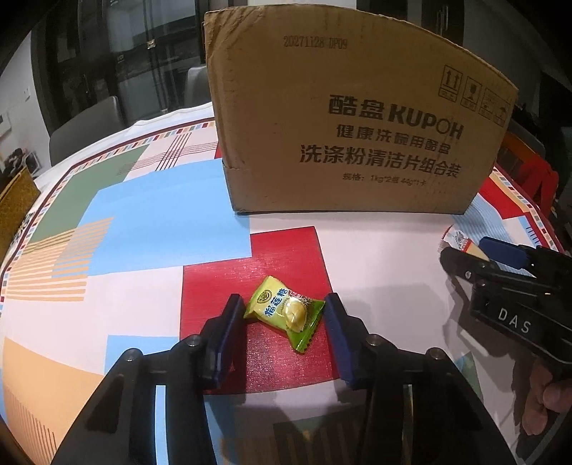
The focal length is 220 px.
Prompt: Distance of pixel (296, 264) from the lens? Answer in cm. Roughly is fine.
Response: roughly 14 cm

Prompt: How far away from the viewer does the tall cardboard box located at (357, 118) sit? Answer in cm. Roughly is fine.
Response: roughly 11 cm

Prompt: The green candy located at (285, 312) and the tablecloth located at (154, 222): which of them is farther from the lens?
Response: the tablecloth

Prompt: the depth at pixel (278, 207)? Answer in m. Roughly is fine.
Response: roughly 0.17 m

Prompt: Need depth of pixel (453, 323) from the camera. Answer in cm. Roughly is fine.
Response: roughly 11 cm

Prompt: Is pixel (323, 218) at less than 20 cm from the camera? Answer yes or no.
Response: yes

